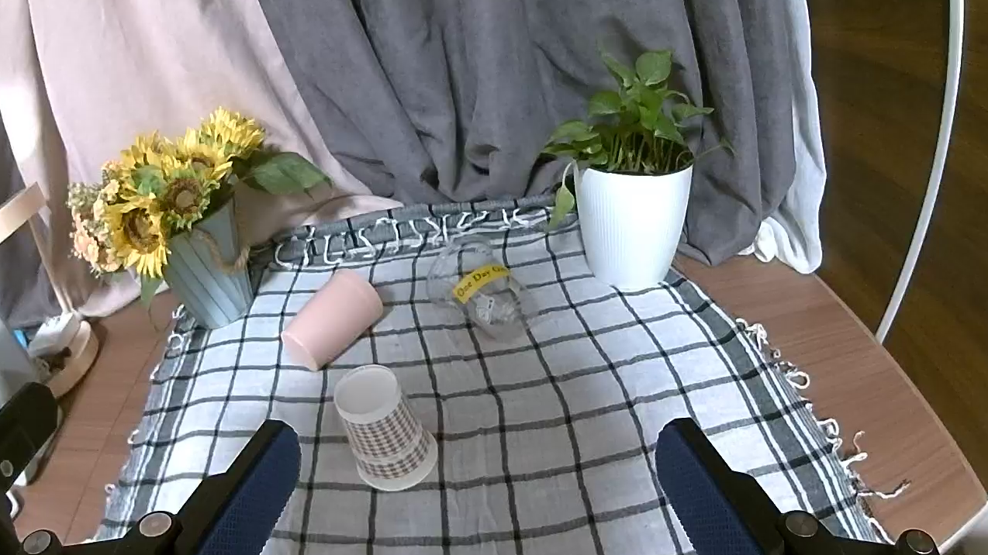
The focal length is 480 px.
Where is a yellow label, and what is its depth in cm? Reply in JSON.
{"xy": [481, 276], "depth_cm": 50.7}
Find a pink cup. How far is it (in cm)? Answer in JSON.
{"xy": [330, 322], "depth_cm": 50.9}
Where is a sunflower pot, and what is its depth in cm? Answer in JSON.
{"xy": [205, 273], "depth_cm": 54.8}
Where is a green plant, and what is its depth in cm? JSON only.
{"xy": [632, 129], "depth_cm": 46.6}
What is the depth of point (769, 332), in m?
0.48
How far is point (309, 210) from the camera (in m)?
0.70
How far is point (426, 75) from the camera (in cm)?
57.7
